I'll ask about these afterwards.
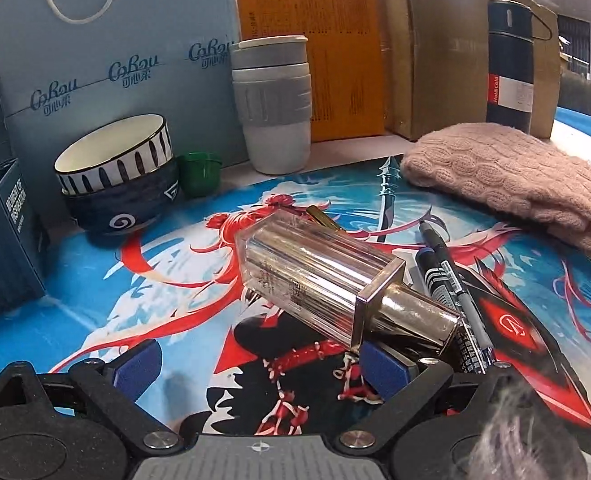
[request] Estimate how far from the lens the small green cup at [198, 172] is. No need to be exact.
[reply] approx. 12 inches
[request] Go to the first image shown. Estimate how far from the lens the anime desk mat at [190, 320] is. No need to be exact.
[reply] approx. 7 inches
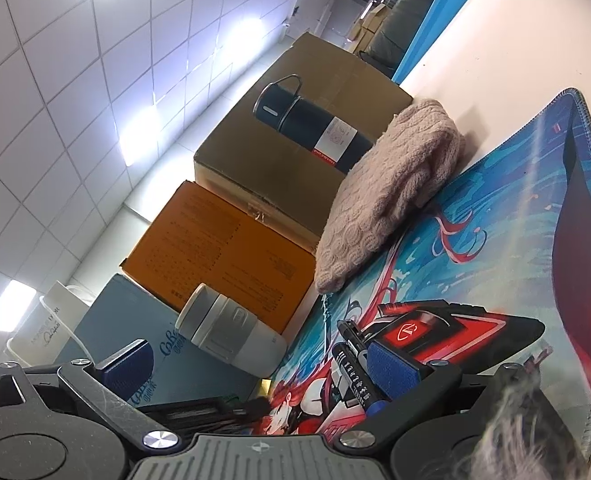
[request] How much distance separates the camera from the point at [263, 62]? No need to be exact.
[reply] approx. 204 inches
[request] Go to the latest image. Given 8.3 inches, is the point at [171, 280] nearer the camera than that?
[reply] no
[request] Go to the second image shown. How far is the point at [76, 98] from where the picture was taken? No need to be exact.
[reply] approx. 80 inches
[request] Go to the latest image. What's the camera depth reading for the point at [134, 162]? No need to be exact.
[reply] approx. 143 inches
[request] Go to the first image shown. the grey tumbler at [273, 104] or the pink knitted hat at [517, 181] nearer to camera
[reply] the pink knitted hat
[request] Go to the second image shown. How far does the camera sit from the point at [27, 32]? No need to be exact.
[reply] approx. 46 inches
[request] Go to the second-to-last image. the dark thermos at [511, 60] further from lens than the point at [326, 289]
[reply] yes
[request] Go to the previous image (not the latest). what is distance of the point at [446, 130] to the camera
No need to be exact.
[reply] approx. 13 inches
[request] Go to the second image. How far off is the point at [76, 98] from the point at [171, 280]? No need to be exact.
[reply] approx. 95 inches
